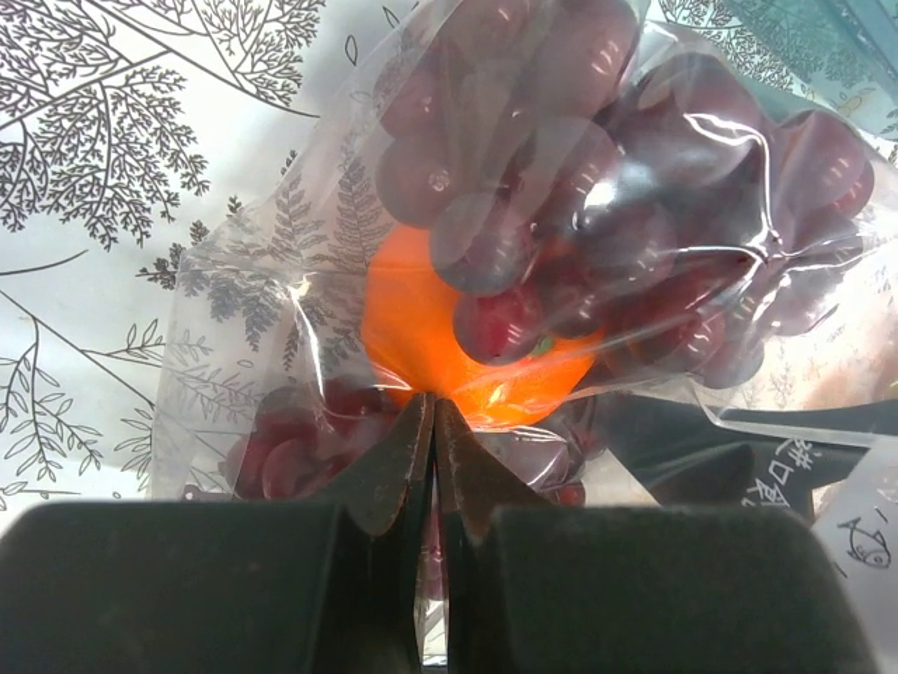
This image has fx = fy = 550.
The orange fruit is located 1.7 cm from the end effector's fingertips.
